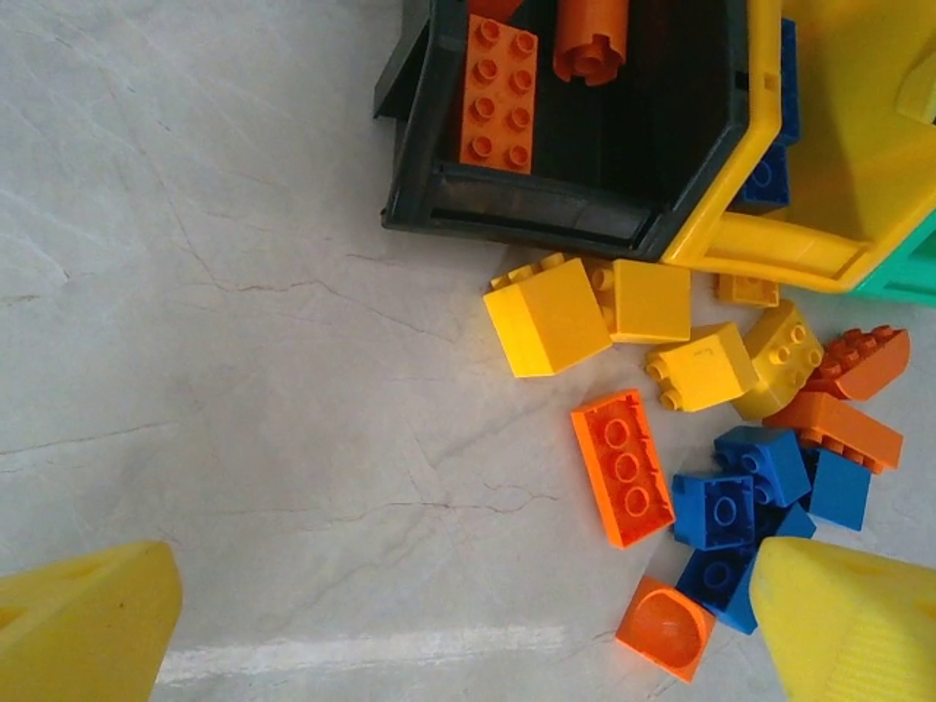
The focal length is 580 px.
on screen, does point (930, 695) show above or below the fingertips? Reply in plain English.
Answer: Point (930, 695) appears below the fingertips in the camera image.
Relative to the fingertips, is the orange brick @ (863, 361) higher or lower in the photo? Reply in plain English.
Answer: The orange brick @ (863, 361) is higher in the photo.
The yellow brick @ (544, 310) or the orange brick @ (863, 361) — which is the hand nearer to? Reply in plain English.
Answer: Closer one's the yellow brick.
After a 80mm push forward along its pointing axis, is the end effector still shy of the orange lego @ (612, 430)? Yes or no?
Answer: yes
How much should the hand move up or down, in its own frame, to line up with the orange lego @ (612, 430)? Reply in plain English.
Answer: Move 71mm down.
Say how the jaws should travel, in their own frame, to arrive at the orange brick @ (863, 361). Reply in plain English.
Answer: You'd move 205mm right, 59mm down and 189mm forward.
